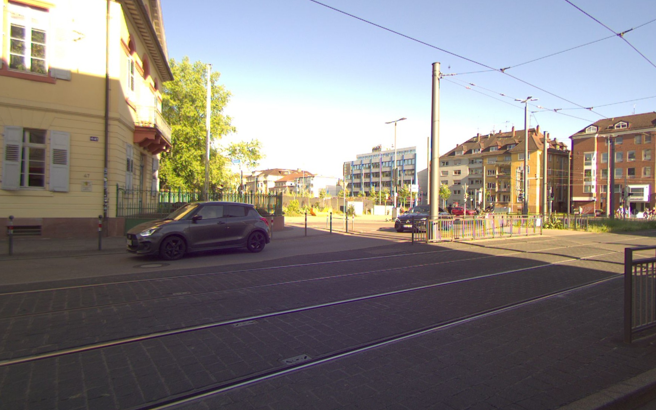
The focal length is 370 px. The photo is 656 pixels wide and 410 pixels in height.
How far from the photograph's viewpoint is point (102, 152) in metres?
13.6

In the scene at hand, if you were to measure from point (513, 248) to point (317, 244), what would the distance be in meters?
6.22

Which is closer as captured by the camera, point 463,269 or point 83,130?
point 463,269

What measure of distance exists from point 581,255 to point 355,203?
45.8 metres

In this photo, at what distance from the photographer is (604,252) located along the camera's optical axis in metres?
11.0

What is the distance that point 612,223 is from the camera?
81.6ft

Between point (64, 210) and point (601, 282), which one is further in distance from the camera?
point (64, 210)

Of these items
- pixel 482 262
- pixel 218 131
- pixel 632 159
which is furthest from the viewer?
pixel 632 159

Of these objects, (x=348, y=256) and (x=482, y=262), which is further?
(x=348, y=256)

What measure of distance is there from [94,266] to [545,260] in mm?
10476

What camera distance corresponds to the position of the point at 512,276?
23.5ft

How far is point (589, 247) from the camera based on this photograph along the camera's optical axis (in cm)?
1192

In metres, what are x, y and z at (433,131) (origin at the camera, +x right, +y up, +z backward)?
(3.92, 2.64, -13.79)

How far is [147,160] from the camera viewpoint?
19.8 meters

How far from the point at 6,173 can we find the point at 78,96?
3.35 meters

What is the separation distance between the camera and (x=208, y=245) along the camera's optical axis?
32.7ft

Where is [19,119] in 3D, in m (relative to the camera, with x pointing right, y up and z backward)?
(-10.33, 2.74, -12.35)

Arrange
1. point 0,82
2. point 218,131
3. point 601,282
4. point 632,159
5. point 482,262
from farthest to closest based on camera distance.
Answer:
point 632,159, point 218,131, point 0,82, point 482,262, point 601,282

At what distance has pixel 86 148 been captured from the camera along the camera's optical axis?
13407 millimetres

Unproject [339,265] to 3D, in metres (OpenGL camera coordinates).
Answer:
(0.24, -1.26, -8.08)

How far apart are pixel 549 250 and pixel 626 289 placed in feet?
15.7

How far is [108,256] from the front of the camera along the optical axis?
9.52 m

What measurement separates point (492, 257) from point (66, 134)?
14.4 metres
